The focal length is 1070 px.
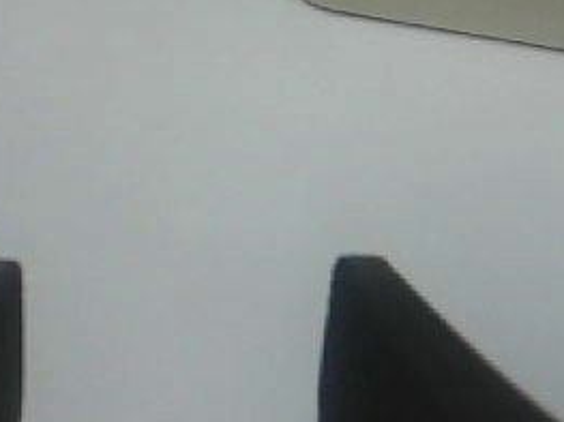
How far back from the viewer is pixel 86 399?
37.8 cm

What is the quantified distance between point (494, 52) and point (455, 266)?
0.370 feet

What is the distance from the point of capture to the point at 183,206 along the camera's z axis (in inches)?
16.63

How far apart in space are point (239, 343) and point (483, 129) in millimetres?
145

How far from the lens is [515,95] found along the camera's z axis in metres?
0.47

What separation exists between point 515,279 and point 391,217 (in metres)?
0.05

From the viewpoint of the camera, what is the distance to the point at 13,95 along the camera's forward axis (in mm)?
439

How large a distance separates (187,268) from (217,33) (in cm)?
11.8

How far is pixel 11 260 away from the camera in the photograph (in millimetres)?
400

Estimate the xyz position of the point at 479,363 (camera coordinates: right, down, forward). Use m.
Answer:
(0.017, 0.013, 0.097)

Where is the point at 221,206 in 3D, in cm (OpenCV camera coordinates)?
(-2.4, -0.2, 42.5)

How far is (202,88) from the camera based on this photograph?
45.3 centimetres

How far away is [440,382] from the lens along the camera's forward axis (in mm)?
94

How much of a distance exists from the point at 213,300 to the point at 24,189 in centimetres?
8.7

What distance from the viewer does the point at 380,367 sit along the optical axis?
101mm

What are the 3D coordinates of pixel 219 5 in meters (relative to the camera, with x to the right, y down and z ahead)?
(-0.028, -0.093, 0.480)

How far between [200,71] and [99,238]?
9.2 centimetres

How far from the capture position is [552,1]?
45.6 cm
